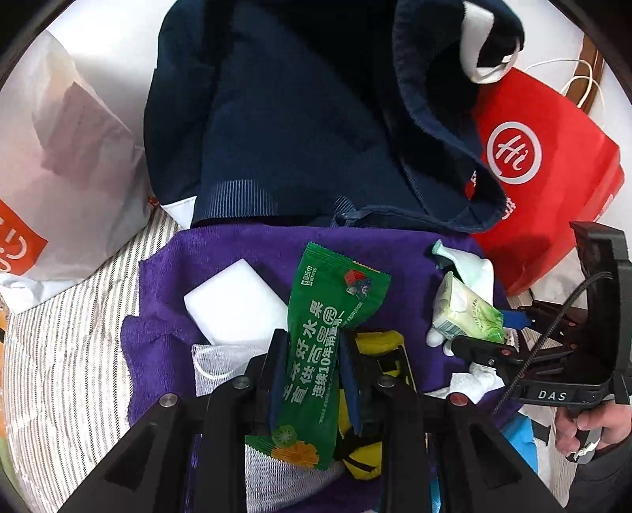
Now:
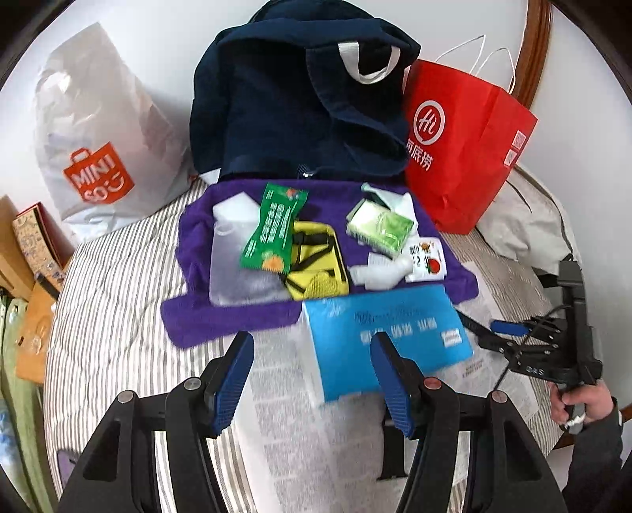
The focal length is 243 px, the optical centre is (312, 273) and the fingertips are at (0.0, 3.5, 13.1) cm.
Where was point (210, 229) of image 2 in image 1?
[186, 353]
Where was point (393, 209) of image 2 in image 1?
[469, 285]
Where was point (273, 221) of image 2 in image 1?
[311, 349]
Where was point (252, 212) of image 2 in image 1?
[268, 316]
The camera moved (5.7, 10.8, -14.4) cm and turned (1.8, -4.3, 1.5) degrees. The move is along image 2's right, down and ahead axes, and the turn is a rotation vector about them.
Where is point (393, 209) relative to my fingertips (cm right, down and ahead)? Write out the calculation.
Match in image 1: (469, 285)
Lens distortion: too large to triangulate
Depth by eye ≈ 31.9 cm
Right of the camera ≈ 11.4 cm
Down from the camera ≈ -9.1 cm
From the fingertips = (right, down, depth) - fingertips = (11.4, -9.1, 31.9) - (0.0, 3.5, 13.1) = (11.4, -12.6, 18.8) cm
If I closed now, would that point be between the fingertips? no
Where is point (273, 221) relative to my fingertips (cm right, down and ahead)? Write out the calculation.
Match in image 1: (311, 349)
Lens distortion: small
With the camera's turn undone = (311, 349) rotated by (-1.8, 4.3, -1.5) degrees = (331, 357)
Shift in y = 357 - 221 = 136 px
Pixels from centre = 357 - 273 = 84 px
Depth = (focal length × move down - pixels from centre × move ahead) / shift = (243 × 10.8 - 84 × (-14.4)) / 136 = (2624.4 - (-1209.6)) / 136 = 3834 / 136 = 28.2 cm
Right of the camera ≈ -4.7 cm
Down from the camera ≈ -6.2 cm
From the fingertips = (right, down, depth) - fingertips = (-4.7, -6.2, 28.2) - (0.0, 3.5, 13.1) = (-4.7, -9.7, 15.1) cm
If I closed now, would that point be between the fingertips? no
